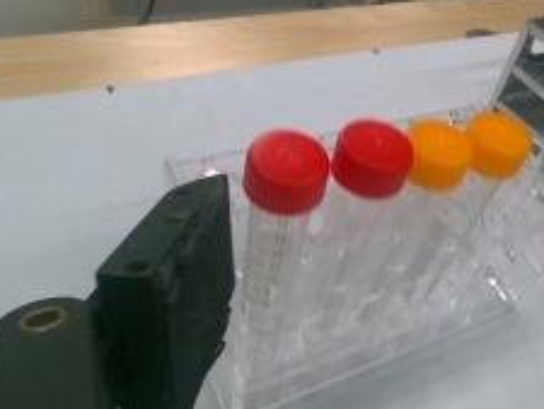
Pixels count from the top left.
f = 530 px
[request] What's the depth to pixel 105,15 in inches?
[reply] 63.0 in
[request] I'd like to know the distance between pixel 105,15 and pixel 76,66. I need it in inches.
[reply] 52.5 in
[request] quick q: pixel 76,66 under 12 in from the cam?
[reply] no
